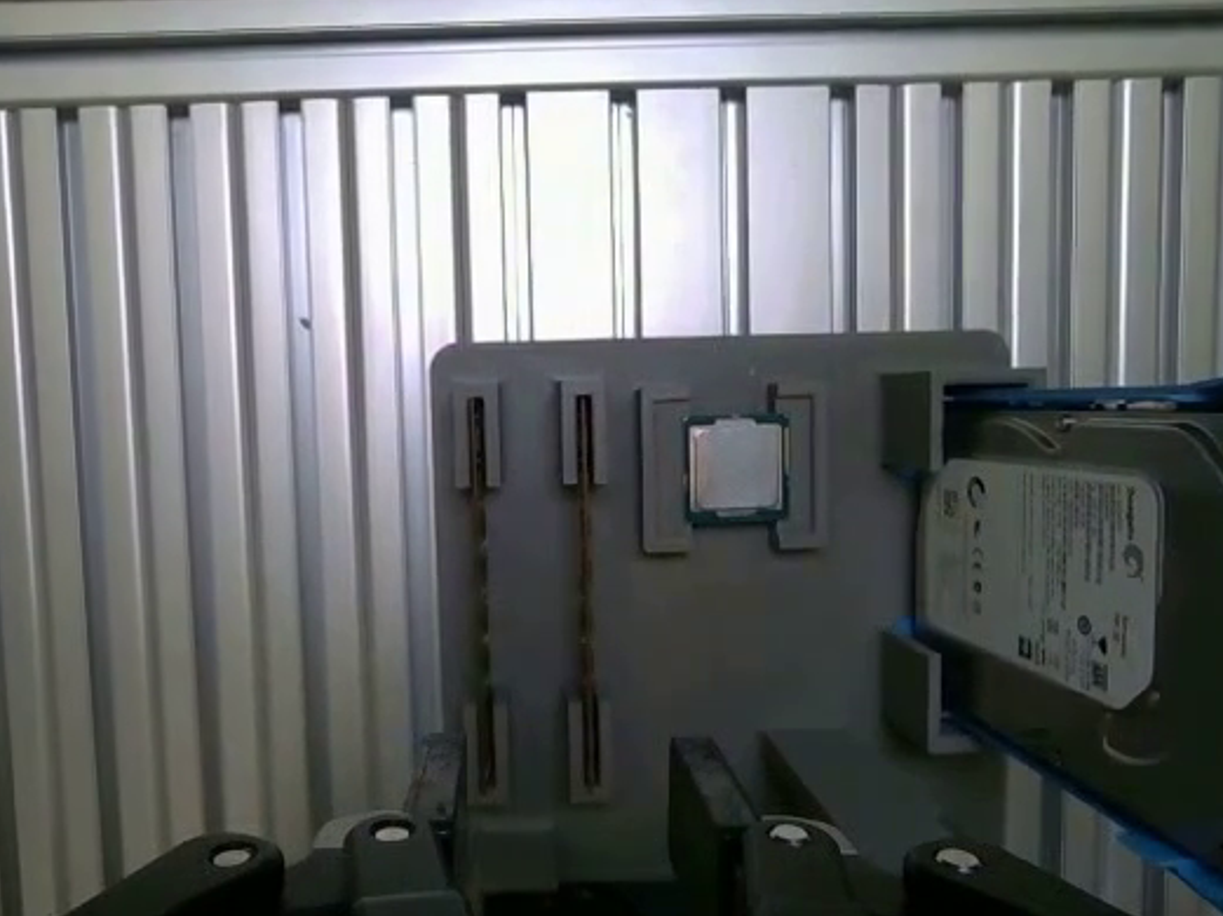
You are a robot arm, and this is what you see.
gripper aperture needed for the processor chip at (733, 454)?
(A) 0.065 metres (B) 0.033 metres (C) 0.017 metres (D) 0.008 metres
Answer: B
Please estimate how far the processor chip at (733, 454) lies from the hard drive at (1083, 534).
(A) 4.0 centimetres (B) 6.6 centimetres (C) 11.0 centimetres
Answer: C
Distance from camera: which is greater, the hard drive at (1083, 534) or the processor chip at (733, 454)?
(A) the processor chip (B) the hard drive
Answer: A
